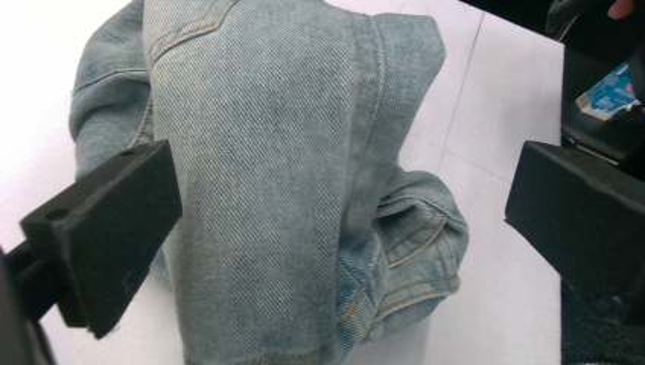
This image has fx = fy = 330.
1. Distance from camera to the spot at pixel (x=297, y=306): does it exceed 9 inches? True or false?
false
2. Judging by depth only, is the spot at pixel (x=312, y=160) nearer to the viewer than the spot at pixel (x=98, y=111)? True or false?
true
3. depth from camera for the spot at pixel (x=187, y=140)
roughly 4.1 inches
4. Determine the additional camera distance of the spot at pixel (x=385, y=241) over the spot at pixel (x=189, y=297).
roughly 2.6 inches
